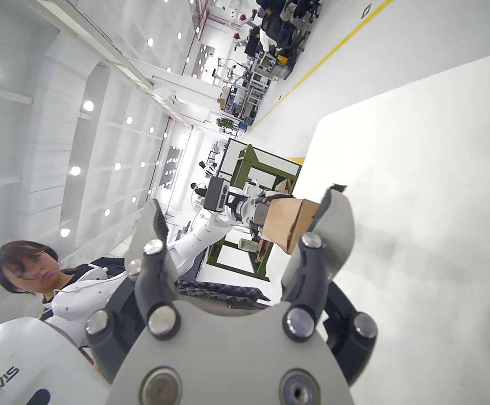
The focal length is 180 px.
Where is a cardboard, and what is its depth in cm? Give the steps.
Position in the image: (289, 217)
Opposite edges: (277, 244), (297, 199)
Size in pixels = sqrt((297 - 277)^2 + (244 - 199)^2) = 49 px
True size ≈ 7.3 cm
Distance = focal length * true size / size in pixels = 180 * 7.3 / 49 = 26.8 cm
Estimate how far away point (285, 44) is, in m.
2.46
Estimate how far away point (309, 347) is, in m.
0.05
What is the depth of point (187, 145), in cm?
526.0
